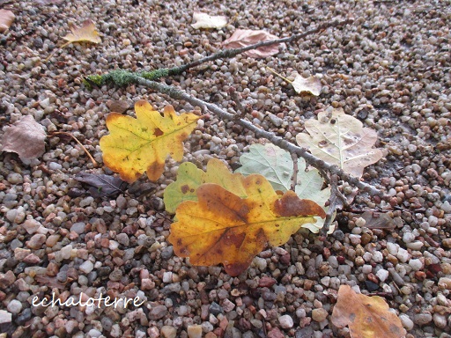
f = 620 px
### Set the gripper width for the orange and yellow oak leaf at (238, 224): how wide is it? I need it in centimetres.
5.9

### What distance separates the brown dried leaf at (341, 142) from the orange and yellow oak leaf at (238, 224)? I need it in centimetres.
14.0

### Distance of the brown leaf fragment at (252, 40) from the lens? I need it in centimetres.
61.1

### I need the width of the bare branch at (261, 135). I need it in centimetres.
0.6

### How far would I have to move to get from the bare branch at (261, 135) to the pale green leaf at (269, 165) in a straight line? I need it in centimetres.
2.5

